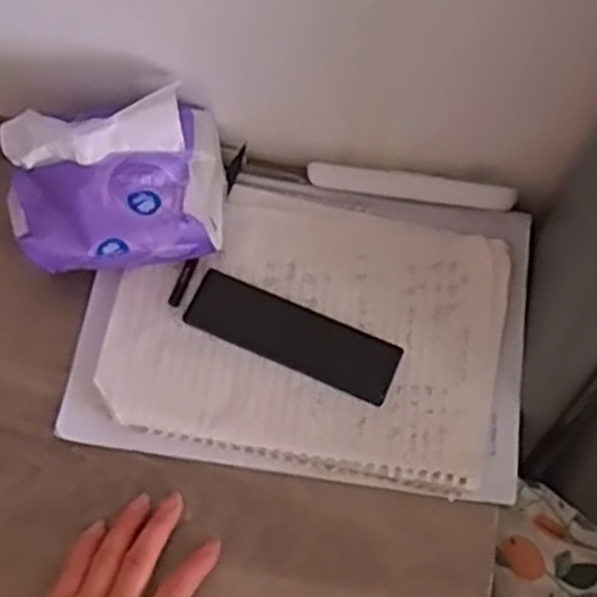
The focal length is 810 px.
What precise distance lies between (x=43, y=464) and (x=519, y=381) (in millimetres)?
309

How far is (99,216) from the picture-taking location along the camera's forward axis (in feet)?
1.640

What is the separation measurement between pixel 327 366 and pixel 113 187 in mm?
174

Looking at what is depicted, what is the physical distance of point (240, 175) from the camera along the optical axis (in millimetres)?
571

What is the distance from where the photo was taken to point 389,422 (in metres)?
0.509

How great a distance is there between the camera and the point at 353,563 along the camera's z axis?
49.4 cm

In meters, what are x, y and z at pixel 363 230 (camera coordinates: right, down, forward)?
(0.045, -0.047, 0.562)

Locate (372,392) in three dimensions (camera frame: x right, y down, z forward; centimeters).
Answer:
(4.7, 6.0, 51.7)

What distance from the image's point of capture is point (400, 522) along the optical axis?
0.505 m

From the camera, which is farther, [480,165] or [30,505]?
[480,165]

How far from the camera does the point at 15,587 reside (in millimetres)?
476

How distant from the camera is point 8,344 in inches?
21.09

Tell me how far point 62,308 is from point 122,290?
1.69 inches

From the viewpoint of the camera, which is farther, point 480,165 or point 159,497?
point 480,165

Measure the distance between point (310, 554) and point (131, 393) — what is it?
149 millimetres

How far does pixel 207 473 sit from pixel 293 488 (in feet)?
0.179

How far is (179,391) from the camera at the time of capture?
0.514 metres

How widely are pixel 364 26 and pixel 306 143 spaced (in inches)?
4.27

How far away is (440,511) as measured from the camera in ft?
1.662

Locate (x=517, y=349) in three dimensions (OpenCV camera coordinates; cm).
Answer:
(14.4, 3.4, 53.2)
